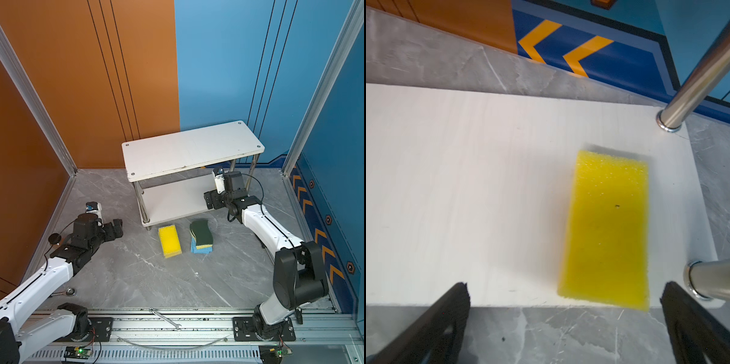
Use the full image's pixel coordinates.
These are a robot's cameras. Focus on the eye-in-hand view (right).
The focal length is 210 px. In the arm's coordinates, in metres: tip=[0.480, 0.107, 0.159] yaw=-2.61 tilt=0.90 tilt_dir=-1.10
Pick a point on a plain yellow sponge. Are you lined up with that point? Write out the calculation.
Plain yellow sponge: pixel (608, 230)
Spot straight below the gripper: (559, 287)
Offset right in the picture: about 0.038 m
Offset up in the picture: about 0.038 m
Picture right, in the arm's axes = (cos(yaw), sin(yaw)) = (cos(-2.61), sin(-2.61)) = (-0.862, -0.507)
Picture up, in the arm's axes = (-sin(yaw), cos(yaw)) = (0.507, -0.862)
Move = offset right * picture right + offset up * picture up = 0.038 * (-0.862, -0.507) + 0.038 * (0.507, -0.862) = (-0.013, -0.052) m
Target = tip + move = (0.480, 0.107) + (-0.013, -0.052) = (0.467, 0.055) m
Length of the move = sqrt((-0.013)^2 + (-0.052)^2) = 0.054 m
Lined up (within 0.02 m)? 0.054 >= 0.02, so no
